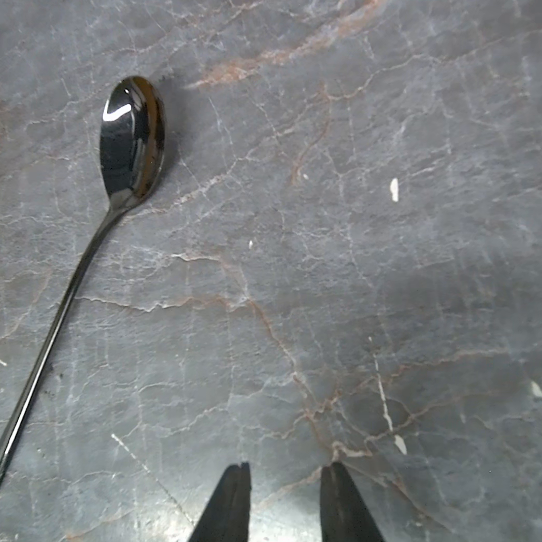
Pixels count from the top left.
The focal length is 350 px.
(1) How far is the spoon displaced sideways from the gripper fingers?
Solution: Something like 2.7 in left.
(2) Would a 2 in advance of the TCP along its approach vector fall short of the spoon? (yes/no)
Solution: yes
